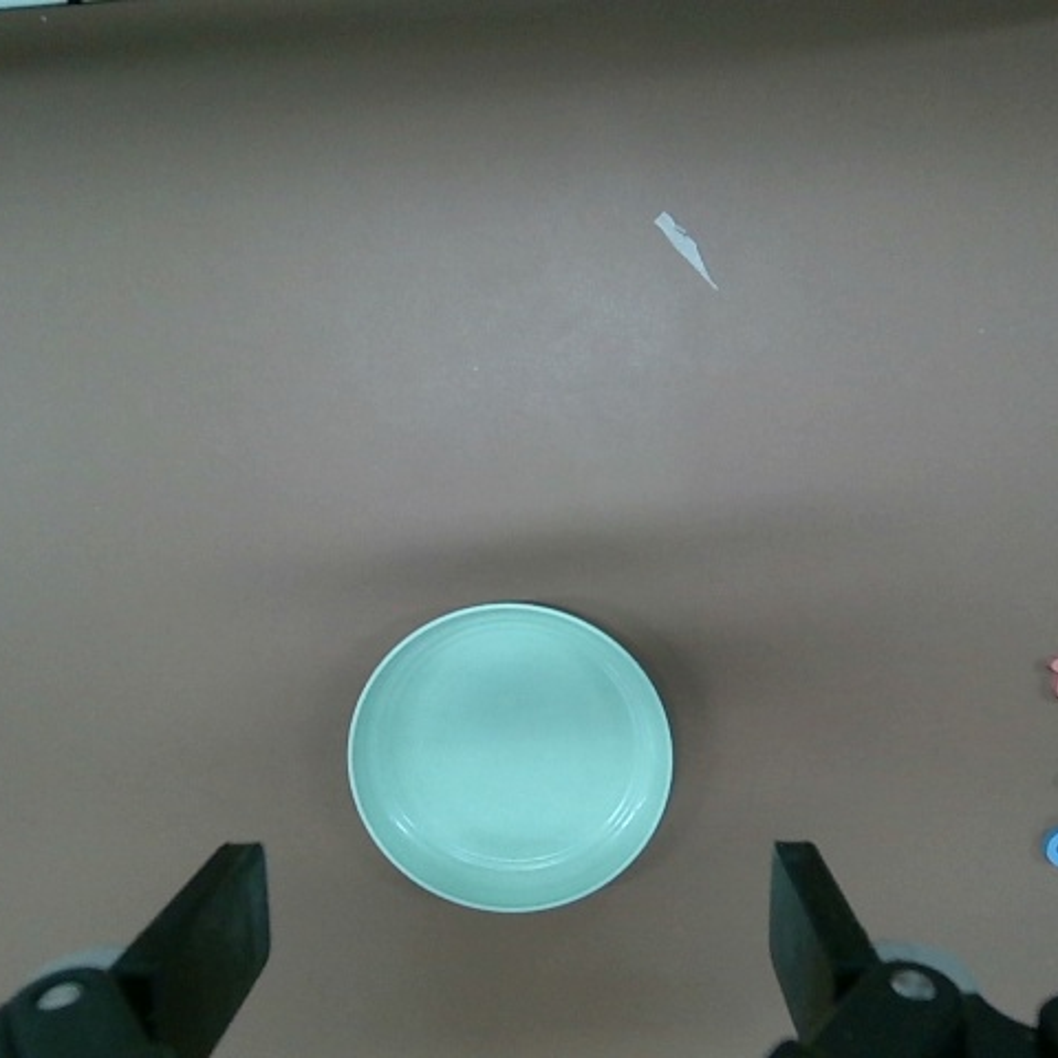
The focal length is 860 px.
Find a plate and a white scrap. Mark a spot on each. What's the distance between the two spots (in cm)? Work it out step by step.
Plate: at (512, 737), depth: about 54.1 cm
White scrap: at (664, 221), depth: about 50.4 cm
Offset across the image: about 32.7 cm
Depth offset = 54.1 - 50.4 = 3.7 cm
Total distance = sqrt(offset across the image^2 + depth offset^2) = sqrt(32.7^2 + 3.7^2) = 32.9 cm
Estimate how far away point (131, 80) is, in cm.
49.6
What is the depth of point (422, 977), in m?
0.570
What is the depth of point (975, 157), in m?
0.497
